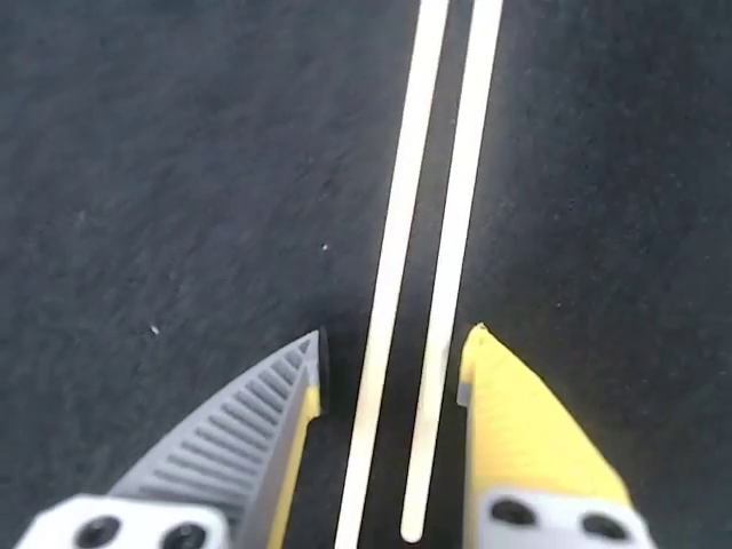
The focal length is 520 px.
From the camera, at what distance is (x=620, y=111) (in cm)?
12.0

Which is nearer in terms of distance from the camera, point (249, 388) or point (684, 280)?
point (249, 388)

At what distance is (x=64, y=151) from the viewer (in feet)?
0.35

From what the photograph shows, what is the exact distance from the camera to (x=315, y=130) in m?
0.11

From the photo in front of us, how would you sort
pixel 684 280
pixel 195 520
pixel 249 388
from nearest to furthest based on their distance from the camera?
pixel 195 520 → pixel 249 388 → pixel 684 280

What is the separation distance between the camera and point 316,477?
0.13 m

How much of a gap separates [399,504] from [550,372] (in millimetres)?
53

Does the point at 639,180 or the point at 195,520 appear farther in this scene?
the point at 639,180

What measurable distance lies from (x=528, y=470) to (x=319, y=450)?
0.203ft

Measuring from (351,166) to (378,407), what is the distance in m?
0.06

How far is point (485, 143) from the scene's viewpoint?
0.12m

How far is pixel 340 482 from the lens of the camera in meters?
0.14

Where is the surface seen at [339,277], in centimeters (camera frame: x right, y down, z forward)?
(-0.3, 0.2, 12.2)

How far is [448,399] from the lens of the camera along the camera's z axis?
0.13 metres

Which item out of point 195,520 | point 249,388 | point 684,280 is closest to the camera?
point 195,520

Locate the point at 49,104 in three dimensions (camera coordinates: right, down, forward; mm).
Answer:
(-61, -33, 105)

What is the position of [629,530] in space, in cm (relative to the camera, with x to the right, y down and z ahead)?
(3.7, 3.6, 7.1)

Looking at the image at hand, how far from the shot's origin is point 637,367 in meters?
0.14

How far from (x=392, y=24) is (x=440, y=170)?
33mm

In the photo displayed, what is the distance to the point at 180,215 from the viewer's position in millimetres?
113

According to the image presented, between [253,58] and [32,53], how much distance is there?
0.141 ft

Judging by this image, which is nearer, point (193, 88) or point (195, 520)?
point (195, 520)

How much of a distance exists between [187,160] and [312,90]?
3.1 cm
